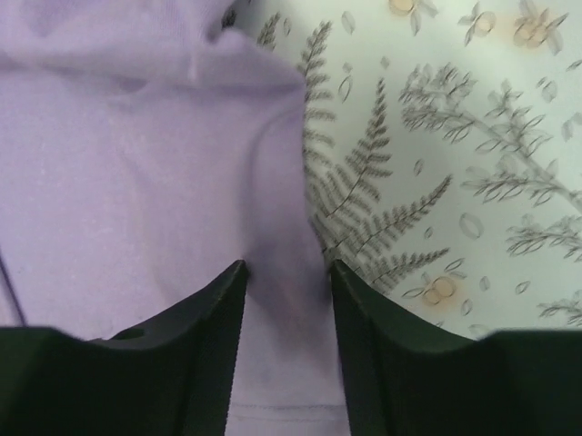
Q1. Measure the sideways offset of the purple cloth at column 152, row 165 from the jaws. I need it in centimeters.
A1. left 6.1 centimeters

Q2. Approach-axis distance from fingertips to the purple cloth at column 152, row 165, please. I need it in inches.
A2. 1.6 inches

